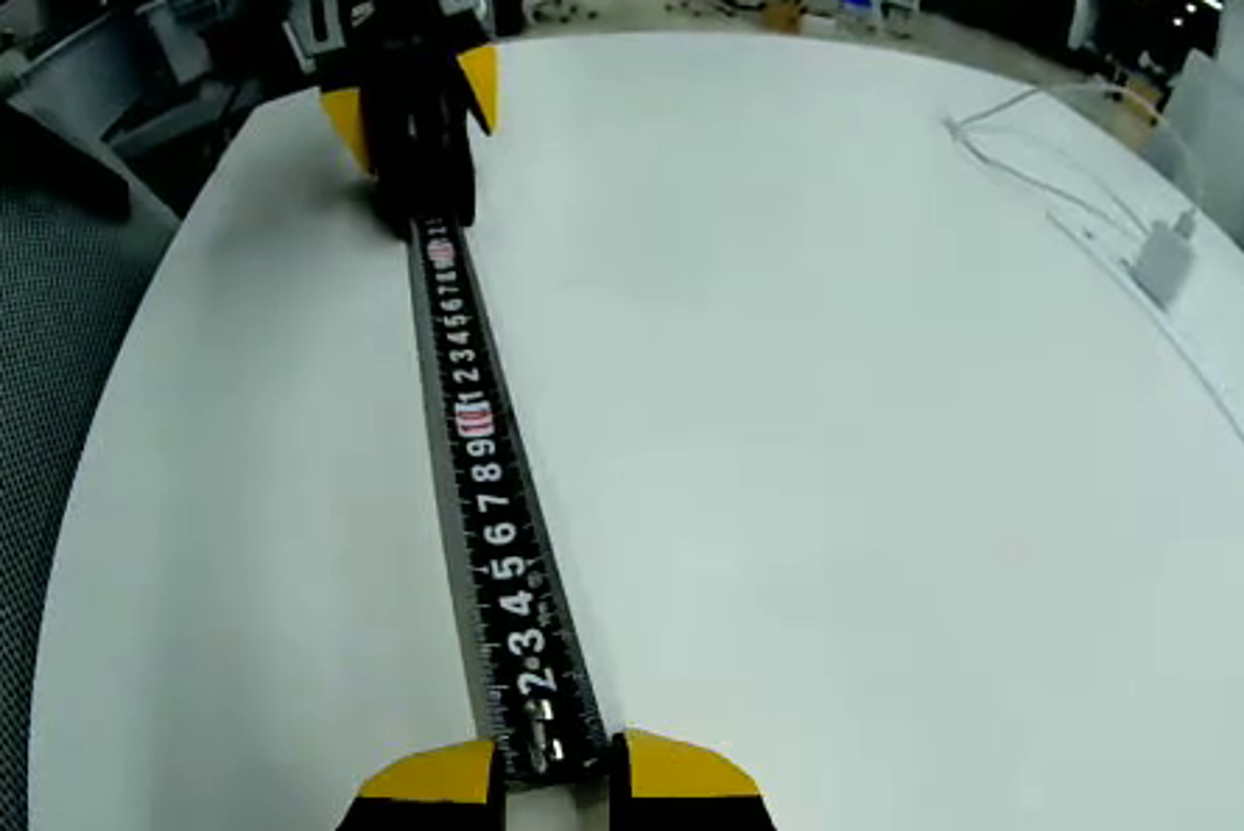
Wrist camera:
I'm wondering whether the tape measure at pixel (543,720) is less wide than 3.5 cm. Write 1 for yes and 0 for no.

1

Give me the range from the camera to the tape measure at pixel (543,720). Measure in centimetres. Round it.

~12 cm

